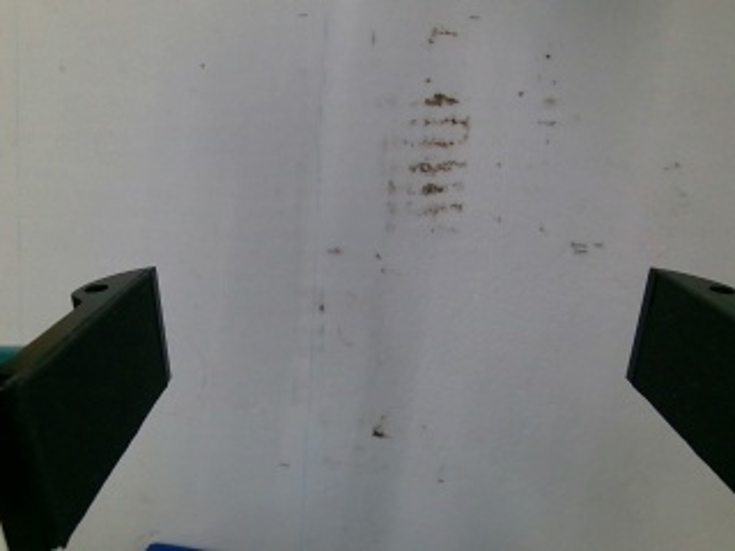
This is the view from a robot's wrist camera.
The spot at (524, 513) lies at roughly 0.270 metres from the camera.
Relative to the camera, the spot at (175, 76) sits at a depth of 0.271 metres.
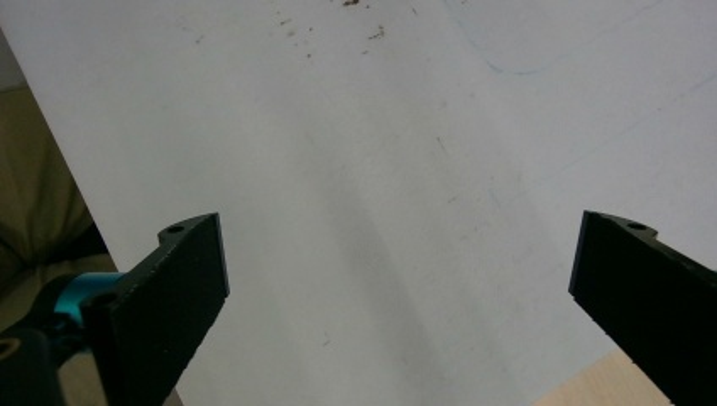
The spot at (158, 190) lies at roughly 0.255 metres from the camera.
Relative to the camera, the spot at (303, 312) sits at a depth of 0.246 metres.
